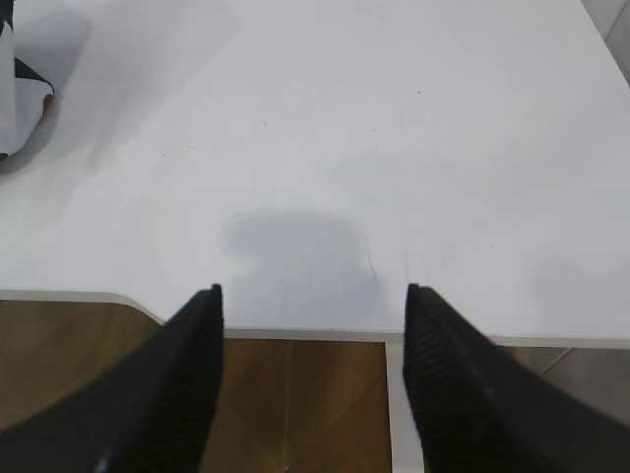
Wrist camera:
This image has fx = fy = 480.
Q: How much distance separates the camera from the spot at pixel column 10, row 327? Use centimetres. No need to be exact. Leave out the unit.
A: 120
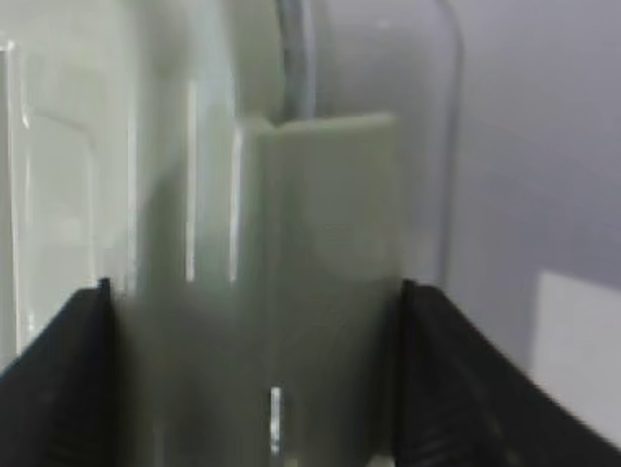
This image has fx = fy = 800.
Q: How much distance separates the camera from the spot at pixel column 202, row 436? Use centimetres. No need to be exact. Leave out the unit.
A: 10
